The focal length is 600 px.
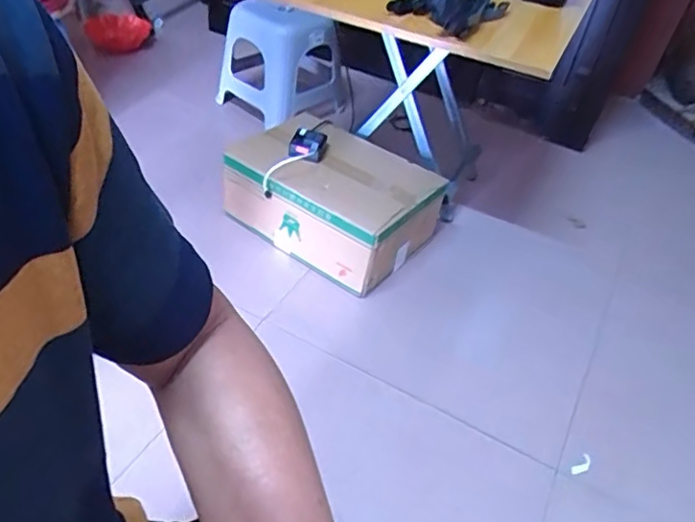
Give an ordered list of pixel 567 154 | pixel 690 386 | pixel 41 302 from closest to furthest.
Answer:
pixel 41 302
pixel 690 386
pixel 567 154

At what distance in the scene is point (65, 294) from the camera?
0.257 meters

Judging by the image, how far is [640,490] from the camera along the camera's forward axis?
3.452 feet

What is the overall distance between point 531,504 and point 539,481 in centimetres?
4.6

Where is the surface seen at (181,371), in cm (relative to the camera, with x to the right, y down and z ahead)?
(-10.1, 6.7, 35.7)

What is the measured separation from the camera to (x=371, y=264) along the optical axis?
1.236m

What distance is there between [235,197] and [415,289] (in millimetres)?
471

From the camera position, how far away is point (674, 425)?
1171mm

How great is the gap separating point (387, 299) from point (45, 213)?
3.763 ft

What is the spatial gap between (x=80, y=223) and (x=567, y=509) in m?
1.002

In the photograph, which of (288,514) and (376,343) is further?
(376,343)

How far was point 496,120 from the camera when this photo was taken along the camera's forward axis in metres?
2.058

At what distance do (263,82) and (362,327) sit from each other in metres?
0.791

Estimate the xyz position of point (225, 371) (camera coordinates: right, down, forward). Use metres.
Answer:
(-0.072, 0.065, 0.348)

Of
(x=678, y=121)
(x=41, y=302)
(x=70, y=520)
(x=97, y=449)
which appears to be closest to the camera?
(x=41, y=302)

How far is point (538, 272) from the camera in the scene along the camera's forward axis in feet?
4.903

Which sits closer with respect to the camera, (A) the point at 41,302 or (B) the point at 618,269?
(A) the point at 41,302

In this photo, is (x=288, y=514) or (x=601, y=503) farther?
(x=601, y=503)

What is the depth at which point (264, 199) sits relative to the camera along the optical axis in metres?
1.294

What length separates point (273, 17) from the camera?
5.459 ft

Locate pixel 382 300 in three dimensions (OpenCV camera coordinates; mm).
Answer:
(76, 90, 1356)

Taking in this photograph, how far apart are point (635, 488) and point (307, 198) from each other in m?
0.788

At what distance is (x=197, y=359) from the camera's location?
35.5 centimetres
